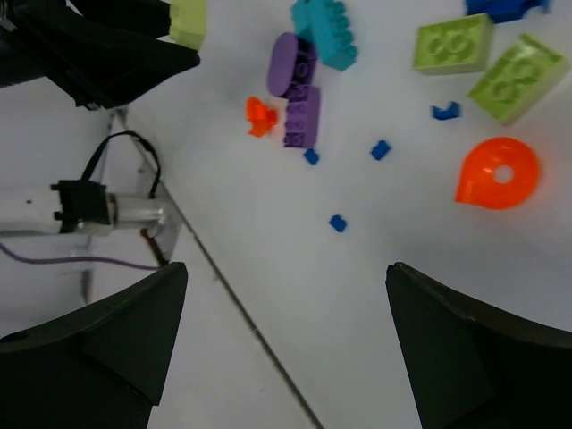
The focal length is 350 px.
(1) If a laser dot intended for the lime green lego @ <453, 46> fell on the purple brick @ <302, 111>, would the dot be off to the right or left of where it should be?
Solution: left
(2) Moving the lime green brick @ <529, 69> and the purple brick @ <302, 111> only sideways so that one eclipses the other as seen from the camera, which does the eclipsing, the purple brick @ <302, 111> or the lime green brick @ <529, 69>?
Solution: the lime green brick
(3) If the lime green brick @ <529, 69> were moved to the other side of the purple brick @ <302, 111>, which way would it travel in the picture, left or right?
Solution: left
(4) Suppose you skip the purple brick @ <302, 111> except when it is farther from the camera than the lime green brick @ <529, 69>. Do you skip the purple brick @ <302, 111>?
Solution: no
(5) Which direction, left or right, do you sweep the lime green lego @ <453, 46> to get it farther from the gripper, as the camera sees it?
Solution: right
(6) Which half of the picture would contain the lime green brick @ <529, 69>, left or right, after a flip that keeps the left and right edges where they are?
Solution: right
